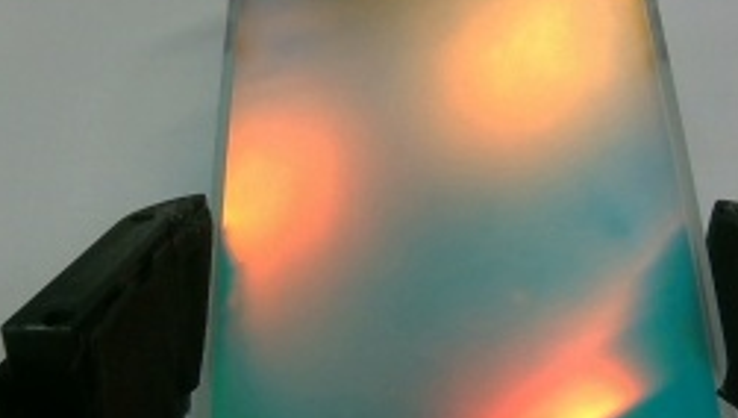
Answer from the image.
What's the range from the camera to the spot at (683, 410)? -> 3.1 in.
the depth at the spot at (342, 78)? -> 3.7 in.
i need the depth for the spot at (27, 122) -> 7.0 in.
What's the z-distance of the spot at (483, 257) from the camera? -> 3.3 in.
I want to know how far the spot at (27, 122) is from the spot at (468, 316). -> 5.9 in.
